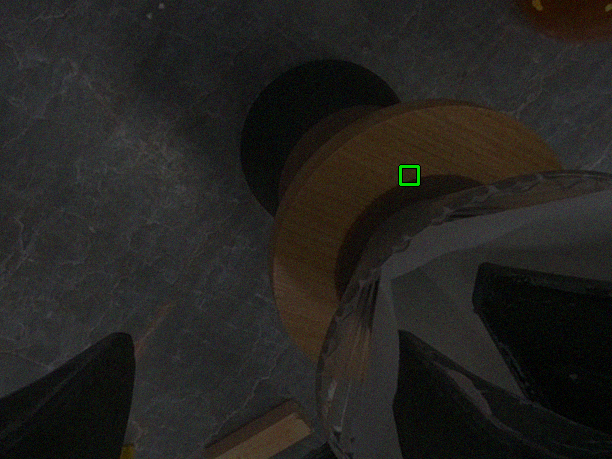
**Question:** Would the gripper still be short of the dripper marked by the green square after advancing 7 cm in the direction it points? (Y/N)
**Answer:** N

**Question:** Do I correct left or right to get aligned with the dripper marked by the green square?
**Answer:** right

